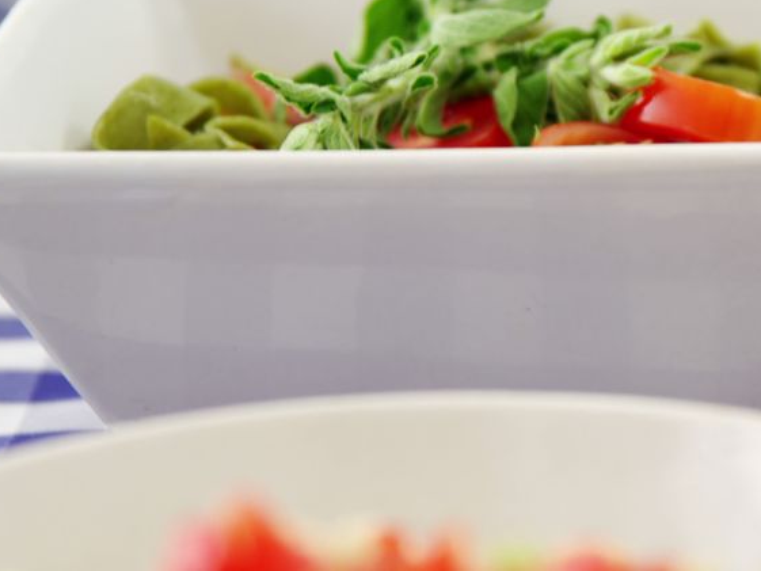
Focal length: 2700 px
### Tell me the distance from the viewpoint to the fresh herb garnish.
[1] 86 centimetres [2] 176 centimetres [3] 42 centimetres
3

### How far from the camera would you say the red tomato slice at column 714, row 113 is?
[1] 21 centimetres [2] 41 centimetres
2

